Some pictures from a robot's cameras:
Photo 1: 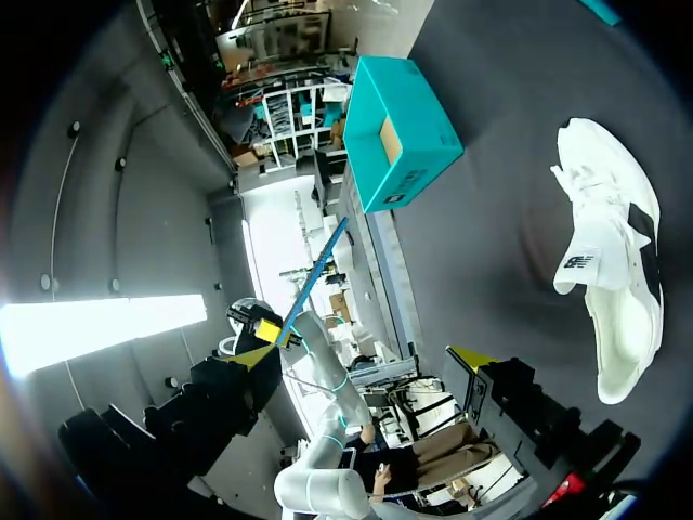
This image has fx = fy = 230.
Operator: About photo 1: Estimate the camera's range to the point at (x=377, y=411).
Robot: 14.5 feet
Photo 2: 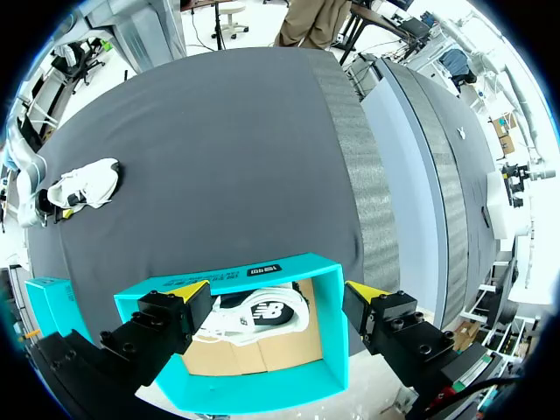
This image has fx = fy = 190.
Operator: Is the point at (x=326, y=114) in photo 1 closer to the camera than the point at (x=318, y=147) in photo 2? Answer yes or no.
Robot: no
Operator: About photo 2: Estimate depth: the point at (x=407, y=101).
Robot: 1.7 feet
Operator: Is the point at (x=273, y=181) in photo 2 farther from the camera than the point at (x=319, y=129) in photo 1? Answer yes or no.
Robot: no
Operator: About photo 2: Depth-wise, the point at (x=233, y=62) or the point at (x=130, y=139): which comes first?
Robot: the point at (x=130, y=139)
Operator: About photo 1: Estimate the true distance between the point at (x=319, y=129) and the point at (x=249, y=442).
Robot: 19.5 feet
